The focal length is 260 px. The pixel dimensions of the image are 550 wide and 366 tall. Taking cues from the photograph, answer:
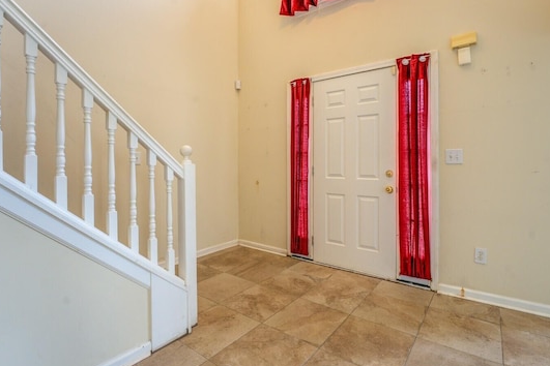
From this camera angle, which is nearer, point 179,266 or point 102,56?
point 179,266

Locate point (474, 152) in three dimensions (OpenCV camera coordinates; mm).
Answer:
(1677, -256, 2104)

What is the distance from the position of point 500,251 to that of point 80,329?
2883 millimetres

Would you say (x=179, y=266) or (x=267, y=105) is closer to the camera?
(x=179, y=266)

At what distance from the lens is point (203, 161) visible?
3369mm

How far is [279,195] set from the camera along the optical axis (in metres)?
3.39

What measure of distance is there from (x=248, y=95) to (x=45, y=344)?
10.4ft

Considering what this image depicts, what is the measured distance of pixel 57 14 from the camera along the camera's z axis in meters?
2.28

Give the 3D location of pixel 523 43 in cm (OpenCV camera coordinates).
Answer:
(190, -106, 191)

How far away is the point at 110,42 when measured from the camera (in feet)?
8.42

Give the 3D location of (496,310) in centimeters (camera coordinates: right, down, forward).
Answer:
(175, 100, 194)

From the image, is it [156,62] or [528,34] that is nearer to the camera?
[528,34]

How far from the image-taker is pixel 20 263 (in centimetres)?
121

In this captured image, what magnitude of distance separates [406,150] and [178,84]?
100 inches

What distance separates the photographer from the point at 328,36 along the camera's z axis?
291cm

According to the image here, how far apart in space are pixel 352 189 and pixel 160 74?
2.40 meters

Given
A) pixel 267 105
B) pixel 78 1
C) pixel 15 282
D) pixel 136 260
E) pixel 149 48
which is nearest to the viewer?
pixel 15 282

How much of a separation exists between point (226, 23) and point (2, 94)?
2502 millimetres

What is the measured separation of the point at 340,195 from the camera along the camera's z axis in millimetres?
2876

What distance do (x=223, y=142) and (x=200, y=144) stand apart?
1.18ft

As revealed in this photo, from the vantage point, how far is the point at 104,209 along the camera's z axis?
8.33 ft

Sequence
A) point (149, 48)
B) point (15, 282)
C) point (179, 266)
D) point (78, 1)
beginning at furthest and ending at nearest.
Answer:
1. point (149, 48)
2. point (78, 1)
3. point (179, 266)
4. point (15, 282)

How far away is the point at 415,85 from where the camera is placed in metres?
2.31
